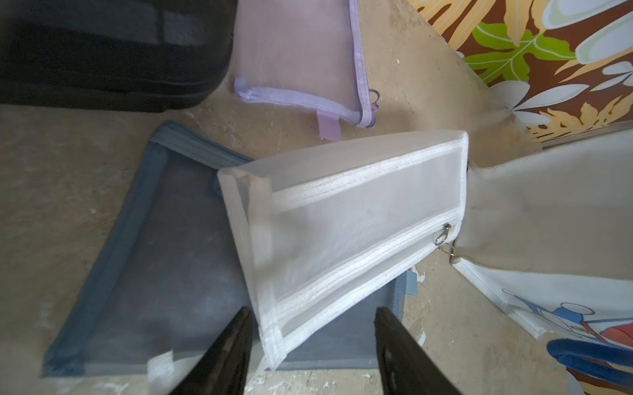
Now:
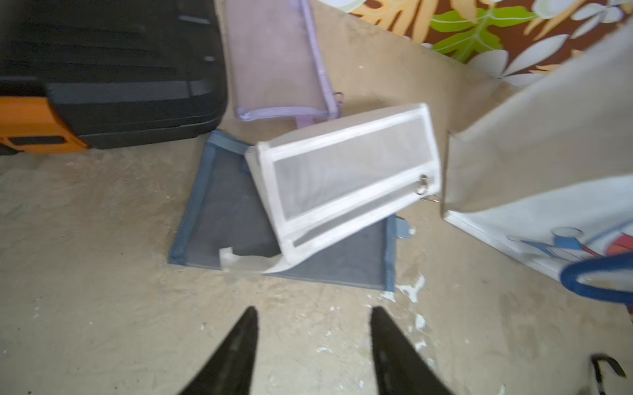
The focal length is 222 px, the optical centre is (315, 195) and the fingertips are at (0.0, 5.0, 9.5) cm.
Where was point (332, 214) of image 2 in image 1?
[340, 281]
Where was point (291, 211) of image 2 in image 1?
[286, 285]
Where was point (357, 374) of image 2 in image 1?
out of view
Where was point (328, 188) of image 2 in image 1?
[341, 244]
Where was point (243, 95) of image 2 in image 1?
[247, 59]
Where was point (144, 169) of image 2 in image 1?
[50, 153]
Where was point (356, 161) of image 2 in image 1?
[382, 203]
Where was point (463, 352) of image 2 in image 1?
out of view
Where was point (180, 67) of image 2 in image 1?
out of view
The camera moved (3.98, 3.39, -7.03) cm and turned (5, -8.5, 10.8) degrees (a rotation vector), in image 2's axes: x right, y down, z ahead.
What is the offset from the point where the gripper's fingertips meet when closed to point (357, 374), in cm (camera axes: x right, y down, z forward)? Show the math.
Match in image 1: out of view, so can't triangulate
Depth: about 20.8 cm
Right of the camera: about 4.0 cm
Down from the camera: about 15.8 cm
Offset = (right, down, depth) - fingertips = (4.0, 15.8, 20.8) - (0.0, 5.0, 9.5) = (4.0, 10.8, 11.3) cm
Is that point where the fingertips would close? no
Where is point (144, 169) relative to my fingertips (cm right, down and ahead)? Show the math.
Match in image 1: (50, 153)
Lens distortion: small
Corrected for the turn = (50, 153) rotated by (-5, 8.5, -10.8) degrees = (118, 217)
Parallax in y = 217 - 169 = 48 px
Pixels from centre = 217 - 195 = 22 px
Depth = (focal length * move down - pixels from centre * move ahead) / parallax = (222 * 3.39 - 22 * (-7.03)) / 48 = (752.58 - (-154.66)) / 48 = 907.24 / 48 = 18.9 cm
Right of the camera: about -14.5 cm
Down from the camera: about -2.0 cm
Offset = (right, down, depth) - fingertips = (-14.5, -2.0, 18.9) - (0.0, 5.0, 9.5) = (-14.5, -7.0, 9.4) cm
Is that point where the fingertips would close? no
